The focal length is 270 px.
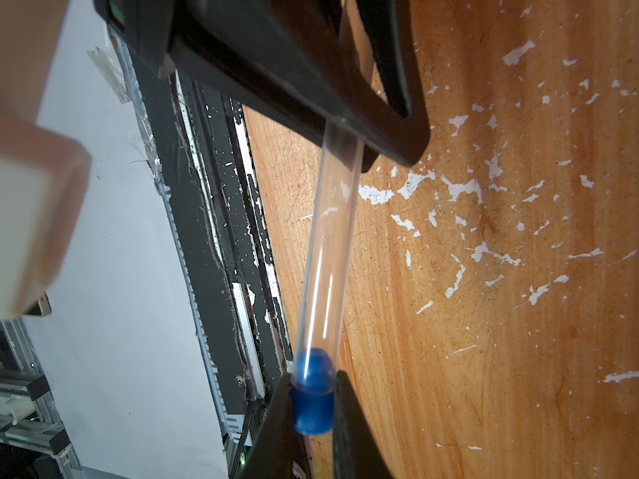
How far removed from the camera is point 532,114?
202 millimetres

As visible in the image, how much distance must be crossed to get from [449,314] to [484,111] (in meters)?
0.164

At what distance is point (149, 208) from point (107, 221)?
0.250ft

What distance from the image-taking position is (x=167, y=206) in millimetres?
313

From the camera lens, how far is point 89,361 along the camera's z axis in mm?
425

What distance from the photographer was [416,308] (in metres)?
0.261

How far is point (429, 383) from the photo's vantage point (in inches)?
10.83

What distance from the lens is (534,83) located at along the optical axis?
0.648 ft

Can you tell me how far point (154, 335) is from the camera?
1.208 ft

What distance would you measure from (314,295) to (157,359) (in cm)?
39.6

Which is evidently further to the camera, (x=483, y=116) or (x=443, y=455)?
(x=443, y=455)

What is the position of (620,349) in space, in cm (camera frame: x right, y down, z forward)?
(24.3, 8.2, 22.3)

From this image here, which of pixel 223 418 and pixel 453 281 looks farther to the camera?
pixel 223 418

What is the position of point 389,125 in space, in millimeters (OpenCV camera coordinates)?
(19, -30, 74)

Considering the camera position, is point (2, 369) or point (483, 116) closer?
point (483, 116)

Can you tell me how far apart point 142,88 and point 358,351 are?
35.3cm

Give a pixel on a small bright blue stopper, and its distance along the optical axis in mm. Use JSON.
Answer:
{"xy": [313, 398], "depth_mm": 84}

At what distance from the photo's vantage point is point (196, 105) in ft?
0.900
